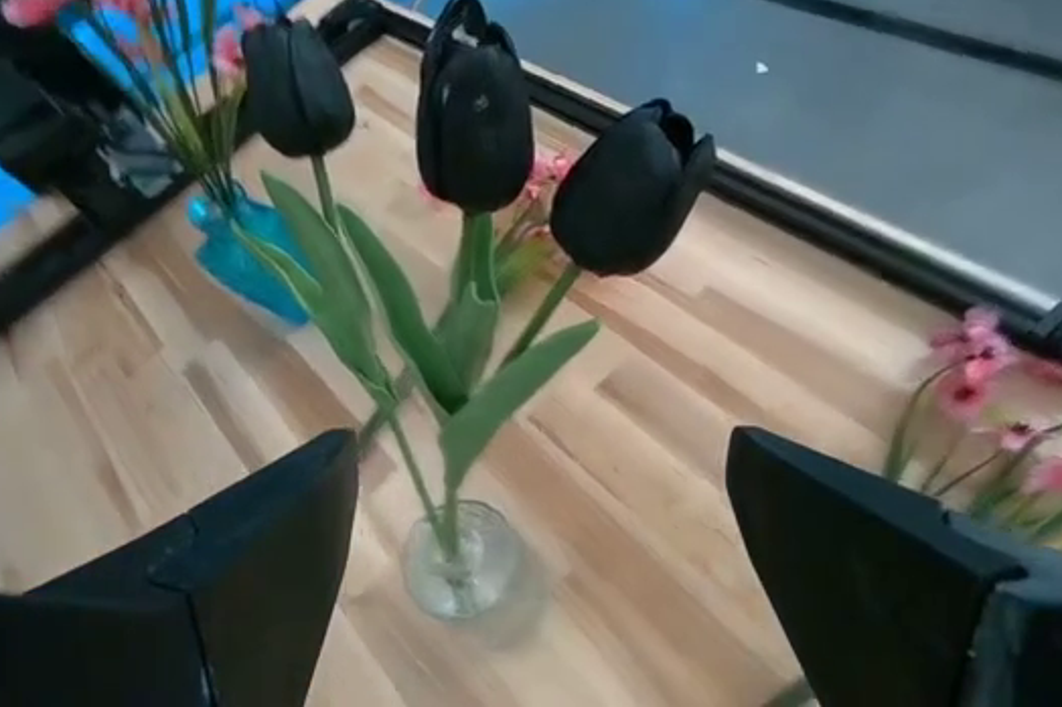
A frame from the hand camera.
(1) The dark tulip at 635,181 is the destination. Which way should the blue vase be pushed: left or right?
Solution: right
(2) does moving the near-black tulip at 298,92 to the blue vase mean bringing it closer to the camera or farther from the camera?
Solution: farther
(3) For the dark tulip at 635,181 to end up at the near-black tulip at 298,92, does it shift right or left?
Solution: left
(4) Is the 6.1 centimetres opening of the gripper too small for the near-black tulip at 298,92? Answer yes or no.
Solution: no
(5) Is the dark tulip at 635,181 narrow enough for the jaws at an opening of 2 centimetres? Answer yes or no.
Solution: no
